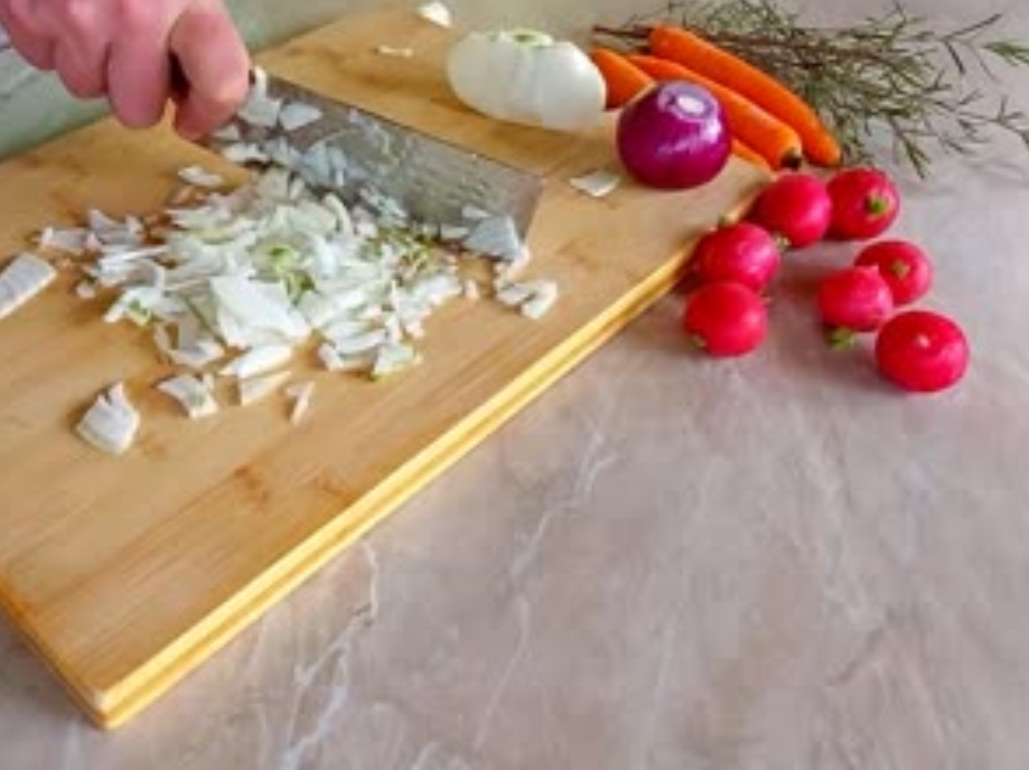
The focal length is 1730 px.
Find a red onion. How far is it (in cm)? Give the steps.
Pixel: (673, 134)
Endpoints: (617, 131), (729, 141)
Size in the image = √((729 − 617)² + (141 − 131)²) = 112 px
True size ≈ 5.0 cm
Depth = focal length × true size ÷ size in the image = 1730 × 5.0 ÷ 112 = 77.2 cm
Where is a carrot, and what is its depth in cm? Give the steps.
Pixel: (747, 89)
Endpoints: (656, 26), (838, 148)
Size in the image = √((838 − 656)² + (148 − 26)²) = 219 px
True size ≈ 11.0 cm
Depth = focal length × true size ÷ size in the image = 1730 × 11.0 ÷ 219 = 86.9 cm
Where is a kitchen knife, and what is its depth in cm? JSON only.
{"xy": [320, 138], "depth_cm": 74.5}
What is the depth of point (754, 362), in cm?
73.4
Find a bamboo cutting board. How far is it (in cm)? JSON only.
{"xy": [232, 467], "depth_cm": 64.5}
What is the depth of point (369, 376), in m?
0.685
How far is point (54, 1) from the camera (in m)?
0.651
